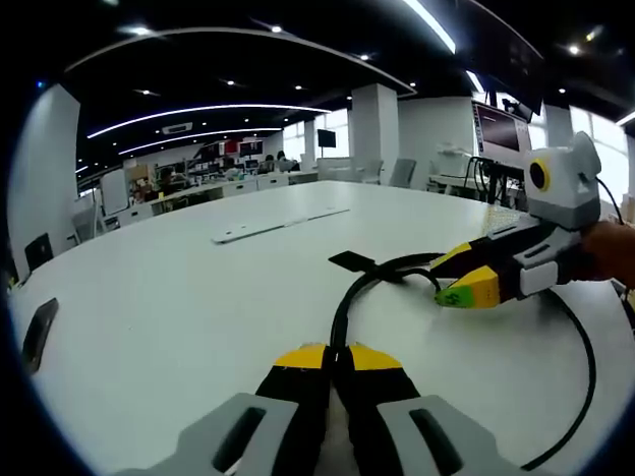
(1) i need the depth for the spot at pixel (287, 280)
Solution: Depth: 21.0 cm.
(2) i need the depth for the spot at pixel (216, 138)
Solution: Depth: 555.7 cm.
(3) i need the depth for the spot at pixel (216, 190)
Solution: Depth: 207.5 cm.
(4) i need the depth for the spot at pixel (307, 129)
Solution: Depth: 550.3 cm.
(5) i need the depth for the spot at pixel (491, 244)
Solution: Depth: 14.0 cm.
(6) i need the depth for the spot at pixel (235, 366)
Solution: Depth: 11.1 cm.
